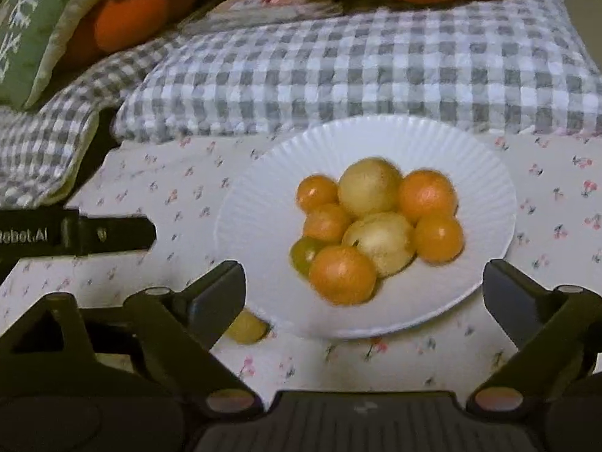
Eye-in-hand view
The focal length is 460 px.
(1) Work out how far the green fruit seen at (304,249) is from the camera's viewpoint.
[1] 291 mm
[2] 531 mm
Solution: [1] 291 mm
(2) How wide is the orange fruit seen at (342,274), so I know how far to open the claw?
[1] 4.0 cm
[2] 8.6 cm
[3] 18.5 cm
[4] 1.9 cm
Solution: [1] 4.0 cm
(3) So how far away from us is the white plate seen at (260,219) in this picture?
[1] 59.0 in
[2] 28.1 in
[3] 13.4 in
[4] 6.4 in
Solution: [3] 13.4 in
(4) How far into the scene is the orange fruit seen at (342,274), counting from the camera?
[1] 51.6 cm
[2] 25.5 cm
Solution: [2] 25.5 cm
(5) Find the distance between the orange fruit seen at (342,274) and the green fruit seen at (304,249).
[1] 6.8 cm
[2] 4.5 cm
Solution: [2] 4.5 cm
